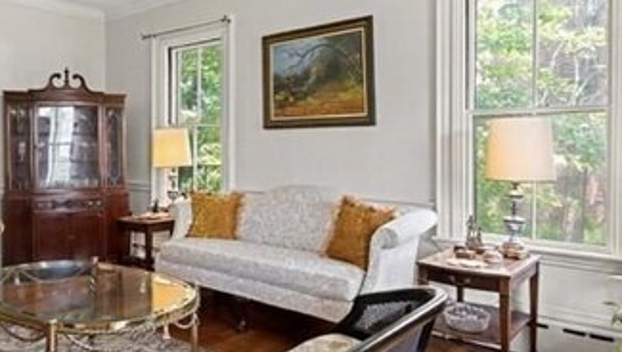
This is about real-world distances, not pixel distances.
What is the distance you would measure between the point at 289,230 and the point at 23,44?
3262 millimetres

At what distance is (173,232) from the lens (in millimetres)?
4385

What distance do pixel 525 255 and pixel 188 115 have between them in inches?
126

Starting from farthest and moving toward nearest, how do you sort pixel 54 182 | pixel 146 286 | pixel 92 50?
pixel 92 50 > pixel 54 182 > pixel 146 286

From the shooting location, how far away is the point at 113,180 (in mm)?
5009

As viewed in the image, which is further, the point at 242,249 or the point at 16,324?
the point at 242,249

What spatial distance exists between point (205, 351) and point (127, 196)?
7.99ft

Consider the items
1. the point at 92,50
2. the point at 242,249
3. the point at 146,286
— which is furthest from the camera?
the point at 92,50

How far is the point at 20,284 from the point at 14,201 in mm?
2232

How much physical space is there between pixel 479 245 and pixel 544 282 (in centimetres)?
46

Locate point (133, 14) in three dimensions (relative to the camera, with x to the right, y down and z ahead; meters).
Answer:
(-1.84, -1.67, 5.44)

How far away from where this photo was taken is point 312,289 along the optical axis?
3205 millimetres

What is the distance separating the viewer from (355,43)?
3.99 m

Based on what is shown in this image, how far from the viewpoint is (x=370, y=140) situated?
395 centimetres

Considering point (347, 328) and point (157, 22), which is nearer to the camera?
point (347, 328)

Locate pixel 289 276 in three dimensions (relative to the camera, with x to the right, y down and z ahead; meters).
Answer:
(-0.14, 0.60, 3.29)

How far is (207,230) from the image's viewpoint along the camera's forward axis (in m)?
4.13

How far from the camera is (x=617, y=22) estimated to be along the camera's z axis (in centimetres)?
307

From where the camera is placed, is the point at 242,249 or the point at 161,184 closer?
the point at 242,249

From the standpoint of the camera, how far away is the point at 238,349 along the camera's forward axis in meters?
3.30

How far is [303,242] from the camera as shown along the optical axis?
3779 mm

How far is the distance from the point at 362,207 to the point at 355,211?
0.17 feet

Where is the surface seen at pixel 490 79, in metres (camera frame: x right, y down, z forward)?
(1.08, -0.59, 3.53)
